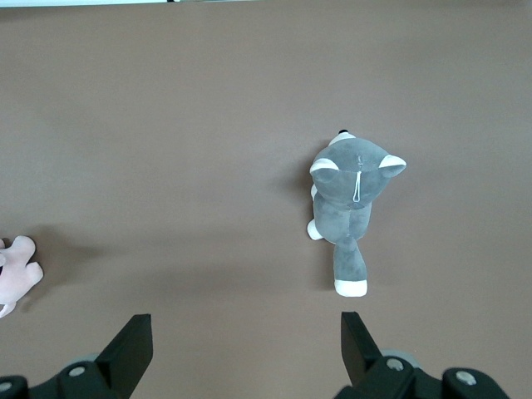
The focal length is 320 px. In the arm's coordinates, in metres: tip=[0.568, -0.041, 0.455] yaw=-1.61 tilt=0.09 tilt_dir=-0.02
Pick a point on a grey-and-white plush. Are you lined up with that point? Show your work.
Grey-and-white plush: pixel (352, 170)
Where the gripper would land: (260, 225)
Offset right in the picture ≈ 0.134 m
Offset up in the picture ≈ 0.092 m
Picture right, in the arm's axes = (cos(yaw), sin(yaw)) = (cos(-1.61), sin(-1.61)) = (-0.039, -0.999)
Picture up, in the arm's axes = (-sin(yaw), cos(yaw)) = (0.999, -0.039)
Move = offset right × picture right + offset up × picture up = 0.134 × (-0.039, -0.999) + 0.092 × (0.999, -0.039) = (0.087, -0.137) m
New position = tip + move = (0.568, -0.041) + (0.087, -0.137) = (0.655, -0.178) m
Length of the move = √(0.087² + (-0.137)²) = 0.162 m
Lined up (within 0.02 m)? 0.162 ≥ 0.02, so no
